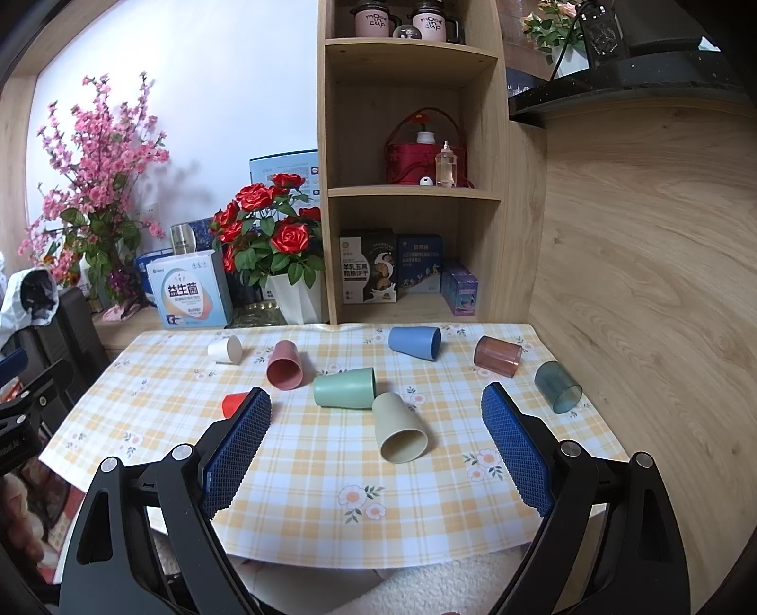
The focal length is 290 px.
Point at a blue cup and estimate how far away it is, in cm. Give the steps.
Pixel: (421, 342)
Opposite edges: (388, 339), (440, 345)
Apparent size = √((440 - 388)² + (345 - 339)²) = 52 px
True size ≈ 11.7 cm
Distance from the camera = focal length × true size / apparent size = 290 × 11.7 / 52 = 65.2 cm
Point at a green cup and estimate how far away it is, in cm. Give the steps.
Pixel: (350, 389)
Opposite edges: (344, 371), (344, 408)
Apparent size = 408 - 371 = 37 px
True size ≈ 6.3 cm
Distance from the camera = focal length × true size / apparent size = 290 × 6.3 / 37 = 49.4 cm
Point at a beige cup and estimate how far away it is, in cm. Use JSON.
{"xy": [406, 443], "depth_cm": 41.3}
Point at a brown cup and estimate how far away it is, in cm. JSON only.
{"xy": [497, 355], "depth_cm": 56.0}
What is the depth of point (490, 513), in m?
0.30
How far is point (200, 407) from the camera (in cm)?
48.7
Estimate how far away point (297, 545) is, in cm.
27.1
